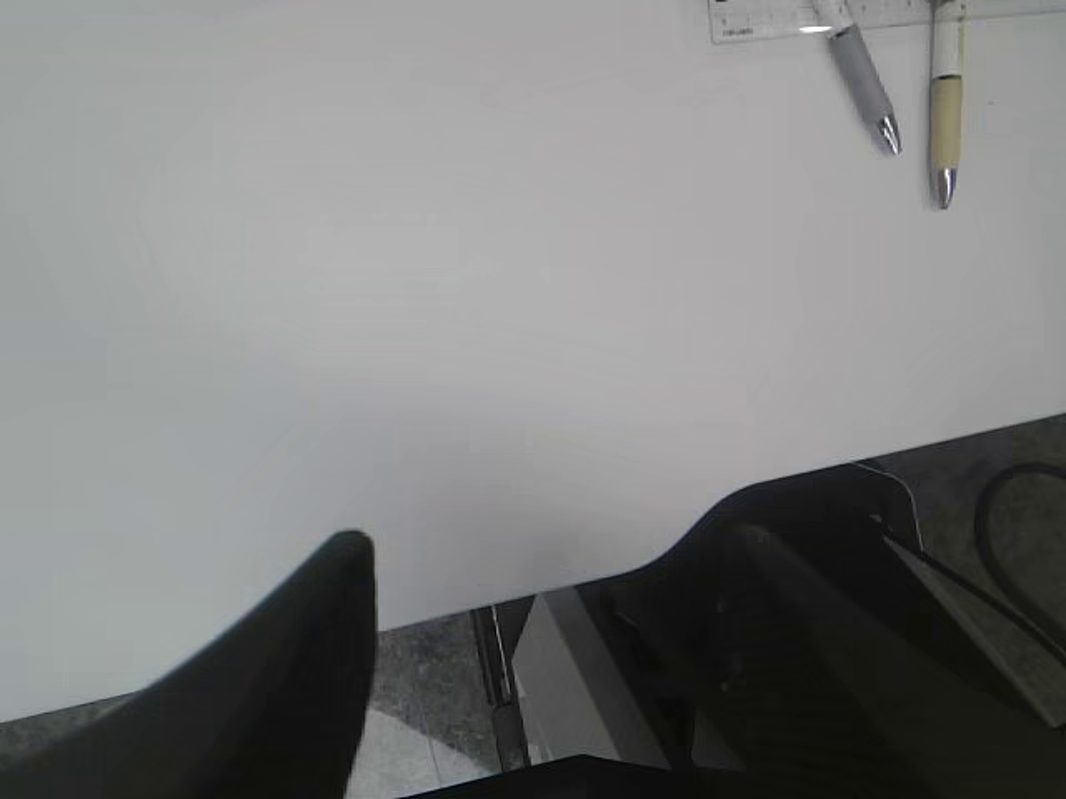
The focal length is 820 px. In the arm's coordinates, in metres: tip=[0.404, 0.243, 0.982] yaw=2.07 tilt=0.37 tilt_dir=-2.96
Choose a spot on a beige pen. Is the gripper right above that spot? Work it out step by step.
Beige pen: at (945, 92)
Where the gripper would land: (480, 439)
Error right in the image ≈ 0.194 m
Error up in the image ≈ 0.146 m
Image right, in the arm's axes = (cos(yaw), sin(yaw)) = (cos(2.07), sin(2.07)) = (-0.479, 0.878)
Image up, in the arm's axes = (-sin(yaw), cos(yaw)) = (-0.878, -0.479)
Move = error right × image right + error up × image up = 0.194 × (-0.479, 0.878) + 0.146 × (-0.878, -0.479) = (-0.221, 0.100) m
Target = tip + move = (0.404, 0.243) + (-0.221, 0.100) = (0.183, 0.343) m
Distance to move = √((-0.221)² + 0.100²) = 0.243 m
Lined up (within 0.02 m)? 0.243 ≥ 0.02, so no
